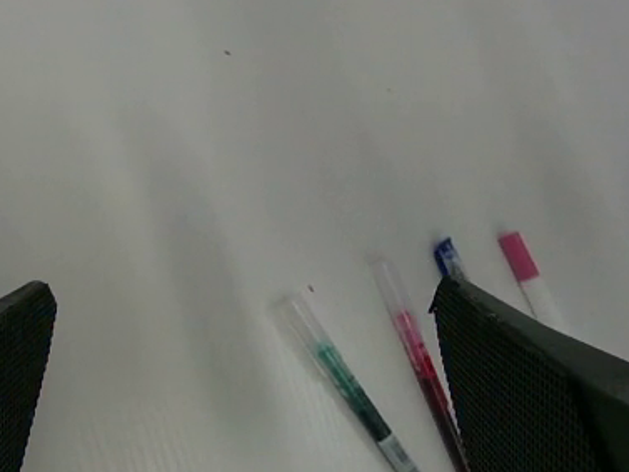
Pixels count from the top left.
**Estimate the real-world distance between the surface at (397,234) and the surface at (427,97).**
Roughly 10 centimeters.

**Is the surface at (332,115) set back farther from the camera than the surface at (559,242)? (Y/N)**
N.

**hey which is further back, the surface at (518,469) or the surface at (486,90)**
The surface at (486,90).

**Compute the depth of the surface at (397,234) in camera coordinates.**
Roughly 38 centimeters.

